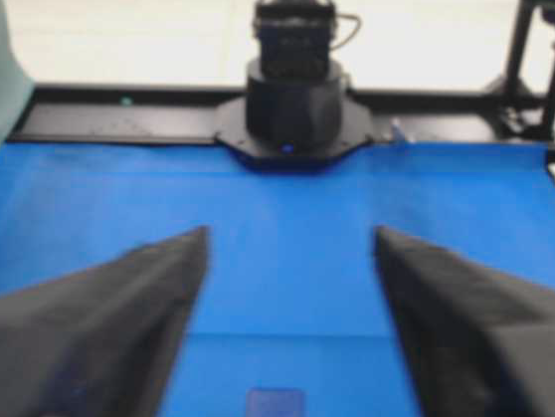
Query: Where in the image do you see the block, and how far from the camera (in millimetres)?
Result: (275, 408), 403 mm
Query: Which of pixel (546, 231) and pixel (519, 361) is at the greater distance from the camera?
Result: Pixel (546, 231) is deeper.
